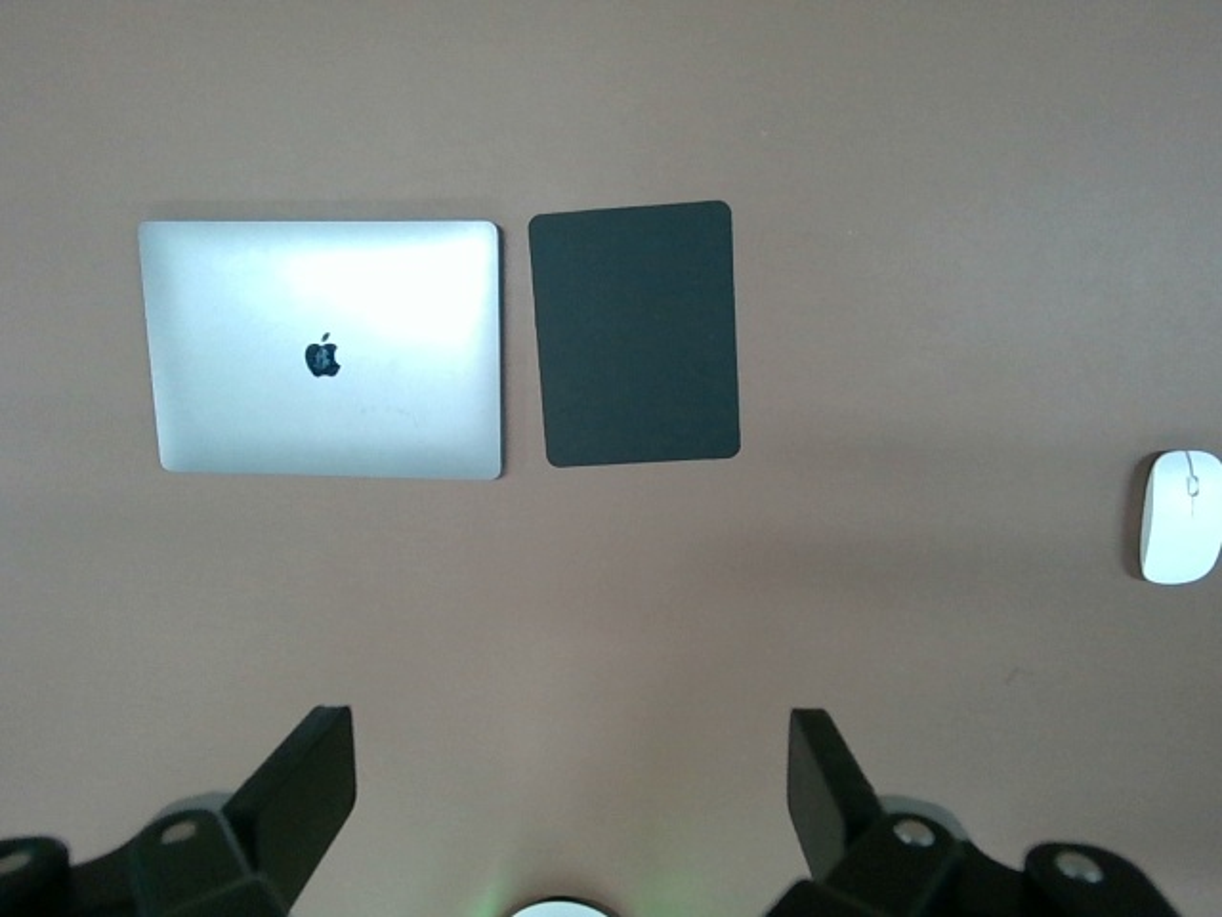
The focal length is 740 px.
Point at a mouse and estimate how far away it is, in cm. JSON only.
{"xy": [1180, 520], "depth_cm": 59.5}
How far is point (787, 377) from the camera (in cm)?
61.3
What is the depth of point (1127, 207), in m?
0.577
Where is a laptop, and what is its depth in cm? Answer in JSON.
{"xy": [319, 348], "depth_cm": 62.2}
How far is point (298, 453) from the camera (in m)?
0.641
